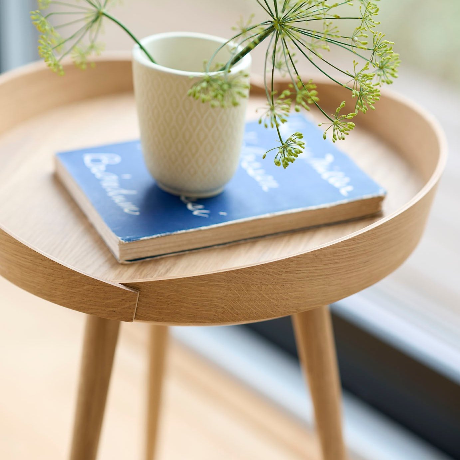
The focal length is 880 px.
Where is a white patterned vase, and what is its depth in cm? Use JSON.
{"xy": [183, 119], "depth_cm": 57.4}
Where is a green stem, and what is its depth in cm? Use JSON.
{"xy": [129, 34], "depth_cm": 57.8}
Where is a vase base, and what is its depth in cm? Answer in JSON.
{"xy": [190, 192], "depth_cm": 61.3}
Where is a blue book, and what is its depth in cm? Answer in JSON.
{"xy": [226, 212], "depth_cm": 59.8}
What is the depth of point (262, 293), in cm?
51.9
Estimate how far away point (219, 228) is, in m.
0.58
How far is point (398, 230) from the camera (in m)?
0.56
